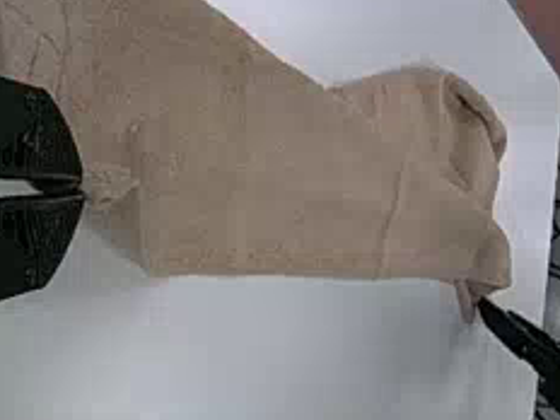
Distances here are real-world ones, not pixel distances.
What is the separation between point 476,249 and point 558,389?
0.557 ft

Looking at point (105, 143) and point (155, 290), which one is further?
point (155, 290)

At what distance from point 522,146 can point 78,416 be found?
747 millimetres

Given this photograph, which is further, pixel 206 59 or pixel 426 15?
pixel 426 15

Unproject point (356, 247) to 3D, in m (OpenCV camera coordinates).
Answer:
(0.068, 0.034, 0.480)

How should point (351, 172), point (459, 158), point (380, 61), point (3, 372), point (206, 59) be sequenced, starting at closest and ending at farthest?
1. point (3, 372)
2. point (206, 59)
3. point (351, 172)
4. point (380, 61)
5. point (459, 158)

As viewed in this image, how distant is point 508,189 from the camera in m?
0.777

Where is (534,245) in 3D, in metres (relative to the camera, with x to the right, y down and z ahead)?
(0.410, 0.056, 0.864)

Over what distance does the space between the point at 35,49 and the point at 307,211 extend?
23.6 cm

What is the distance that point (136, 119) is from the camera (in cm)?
30.6

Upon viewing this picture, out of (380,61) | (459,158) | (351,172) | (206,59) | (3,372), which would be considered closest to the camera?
(3,372)

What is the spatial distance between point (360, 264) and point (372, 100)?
0.518 feet

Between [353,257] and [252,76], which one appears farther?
[353,257]

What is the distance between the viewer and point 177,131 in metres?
0.325

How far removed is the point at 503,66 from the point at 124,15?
24.84 inches

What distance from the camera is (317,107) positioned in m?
0.409

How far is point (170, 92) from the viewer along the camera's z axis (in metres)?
0.319

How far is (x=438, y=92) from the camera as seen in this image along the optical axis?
23.00 inches

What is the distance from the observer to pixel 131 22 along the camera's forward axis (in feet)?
0.954

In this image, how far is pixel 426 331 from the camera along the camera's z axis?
1.973 ft

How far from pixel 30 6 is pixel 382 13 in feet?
1.232

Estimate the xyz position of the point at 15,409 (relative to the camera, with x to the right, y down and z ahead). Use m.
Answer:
(-0.141, 0.106, 0.275)

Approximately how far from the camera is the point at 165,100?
317 millimetres
